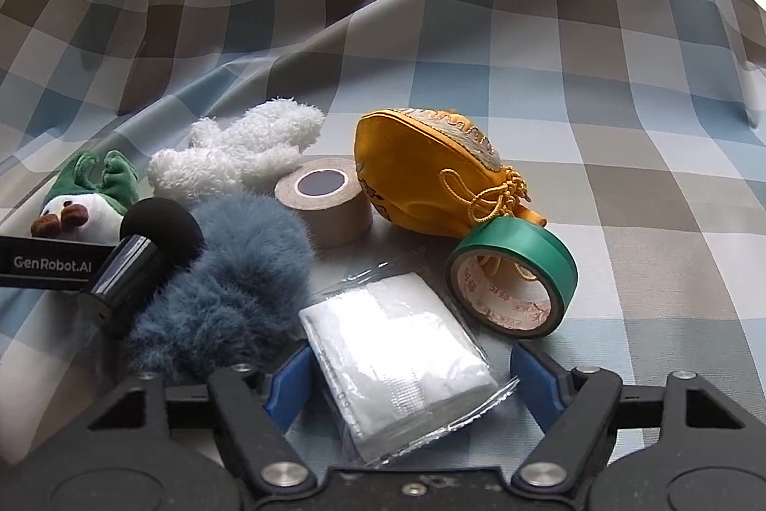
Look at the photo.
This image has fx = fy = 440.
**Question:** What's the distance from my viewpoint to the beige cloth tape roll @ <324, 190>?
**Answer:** 21.3 centimeters, roughly.

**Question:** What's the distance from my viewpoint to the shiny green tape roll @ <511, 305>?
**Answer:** 17.5 centimeters, roughly.

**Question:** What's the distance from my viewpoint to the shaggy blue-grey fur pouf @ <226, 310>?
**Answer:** 13.2 centimeters, roughly.

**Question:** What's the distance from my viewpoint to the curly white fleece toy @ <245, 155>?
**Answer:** 21.7 centimeters, roughly.

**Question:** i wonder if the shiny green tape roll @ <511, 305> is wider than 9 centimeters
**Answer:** No.

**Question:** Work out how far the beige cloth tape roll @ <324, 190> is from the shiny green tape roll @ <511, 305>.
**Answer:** Roughly 10.5 centimeters.

